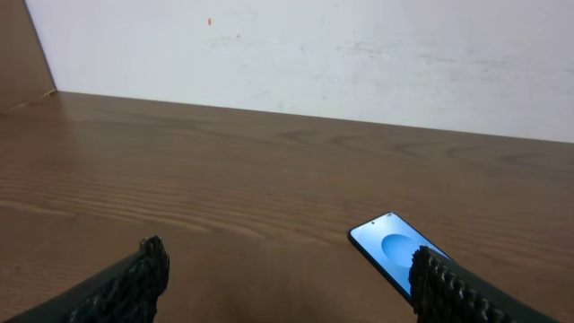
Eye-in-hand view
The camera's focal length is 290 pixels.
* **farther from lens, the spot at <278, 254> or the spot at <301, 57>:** The spot at <301, 57>
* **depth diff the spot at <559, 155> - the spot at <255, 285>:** 11.1 in
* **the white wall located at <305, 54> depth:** 21.7 in
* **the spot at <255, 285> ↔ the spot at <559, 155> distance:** 24.7 in
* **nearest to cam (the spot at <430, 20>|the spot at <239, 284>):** The spot at <239, 284>
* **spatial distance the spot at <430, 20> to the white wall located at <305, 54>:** 8.9 in
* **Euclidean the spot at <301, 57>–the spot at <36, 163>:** 17.9 in
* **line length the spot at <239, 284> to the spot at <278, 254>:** 2.0 in
